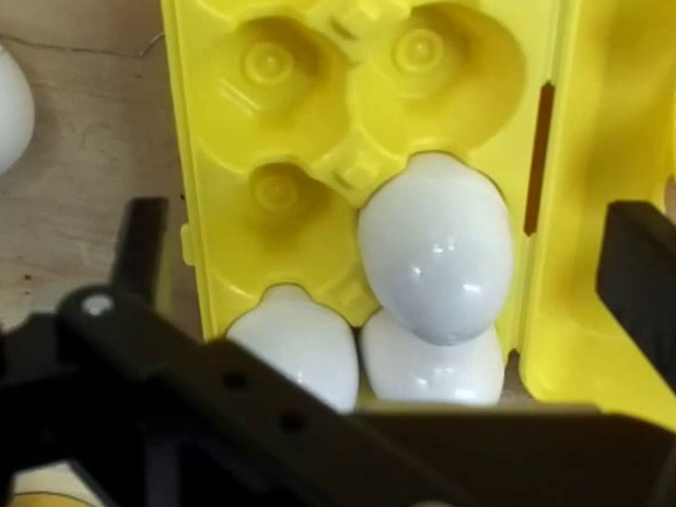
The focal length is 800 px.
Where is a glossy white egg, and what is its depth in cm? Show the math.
Position in the image: (434, 219)
Edges: (380, 188), (500, 308)
Size in the image = √((500 − 380)² + (308 − 188)²) = 170 px
Physical size ≈ 4.7 cm
Distance = focal length × physical size ÷ size in the image = 800 × 4.7 ÷ 170 = 22.1 cm
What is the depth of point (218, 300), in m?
0.26
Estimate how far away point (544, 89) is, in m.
0.23
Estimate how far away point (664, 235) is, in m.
0.14
